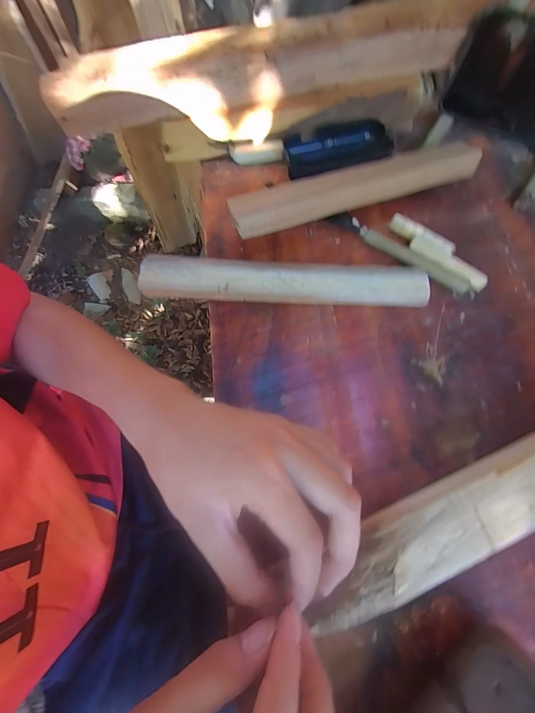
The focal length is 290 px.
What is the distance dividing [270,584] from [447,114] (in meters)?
0.488

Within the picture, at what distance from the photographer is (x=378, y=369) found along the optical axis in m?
0.243

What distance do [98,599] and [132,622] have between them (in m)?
0.053

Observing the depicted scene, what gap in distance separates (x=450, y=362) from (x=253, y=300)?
17.9cm

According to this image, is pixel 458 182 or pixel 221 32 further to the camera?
pixel 458 182

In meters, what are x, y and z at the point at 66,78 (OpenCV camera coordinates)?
(-0.175, -0.243, 0.250)

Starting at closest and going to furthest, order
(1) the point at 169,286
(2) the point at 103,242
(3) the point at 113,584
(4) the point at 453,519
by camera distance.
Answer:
(4) the point at 453,519 < (1) the point at 169,286 < (3) the point at 113,584 < (2) the point at 103,242

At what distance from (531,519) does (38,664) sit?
0.422m

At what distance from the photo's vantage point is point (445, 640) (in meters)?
0.181

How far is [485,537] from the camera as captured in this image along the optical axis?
17.5cm

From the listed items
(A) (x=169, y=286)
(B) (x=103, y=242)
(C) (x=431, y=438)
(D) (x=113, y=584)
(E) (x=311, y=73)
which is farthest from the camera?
(B) (x=103, y=242)

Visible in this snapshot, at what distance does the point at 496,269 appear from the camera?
27.5 centimetres

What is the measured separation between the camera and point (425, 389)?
23.7cm

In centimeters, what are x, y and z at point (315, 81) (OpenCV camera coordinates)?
(4.8, -27.5, 28.7)

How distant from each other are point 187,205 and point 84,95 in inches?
38.96

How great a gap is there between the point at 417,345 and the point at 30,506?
368 mm

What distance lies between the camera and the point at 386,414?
0.230 meters

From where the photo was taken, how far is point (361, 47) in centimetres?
27.9

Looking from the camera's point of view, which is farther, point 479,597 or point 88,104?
point 88,104

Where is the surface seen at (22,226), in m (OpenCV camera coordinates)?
(-1.175, -0.626, 1.377)

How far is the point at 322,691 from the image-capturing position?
13.2cm

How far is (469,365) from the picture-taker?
24.3cm

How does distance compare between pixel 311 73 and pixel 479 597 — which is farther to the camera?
pixel 311 73
